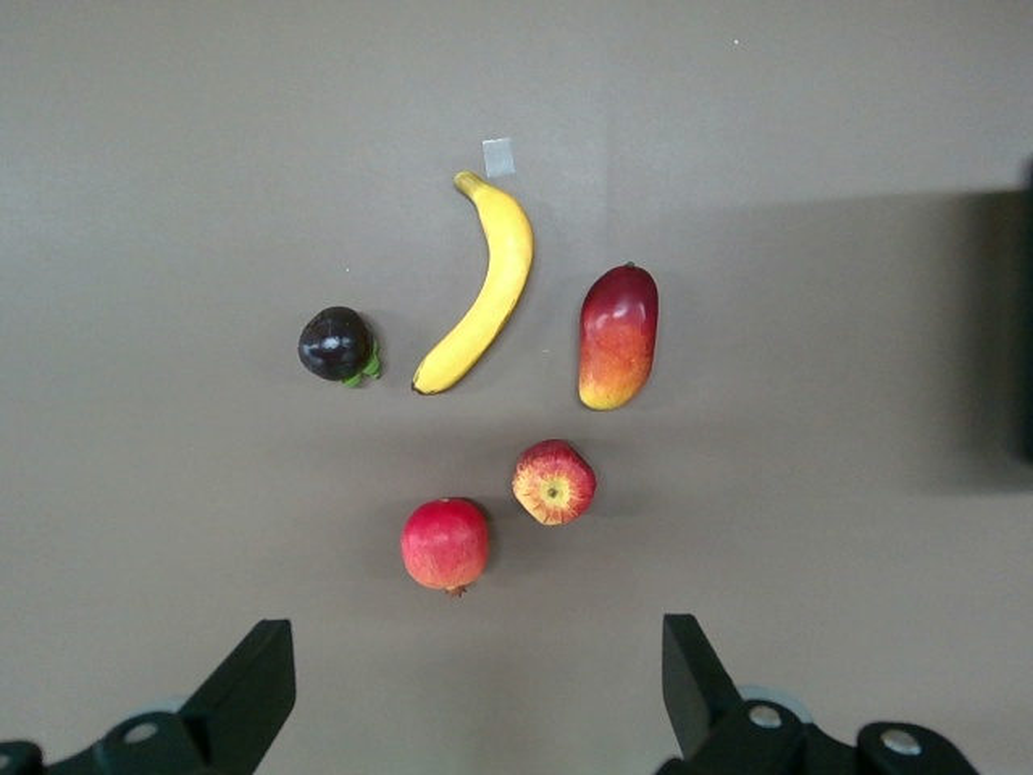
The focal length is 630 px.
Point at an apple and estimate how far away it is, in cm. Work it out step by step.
Pixel: (554, 480)
Opposite edges: (524, 452), (583, 511)
Apparent span = sqrt((583 - 524)^2 + (511 - 452)^2) = 83 px
True span: about 6.9 cm
Depth = focal length * true span / apparent span = 630 * 6.9 / 83 = 52.4 cm
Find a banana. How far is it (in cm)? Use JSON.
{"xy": [454, 356], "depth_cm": 52.1}
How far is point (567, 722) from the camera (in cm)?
62.0
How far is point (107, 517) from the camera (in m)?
0.59
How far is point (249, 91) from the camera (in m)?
0.52
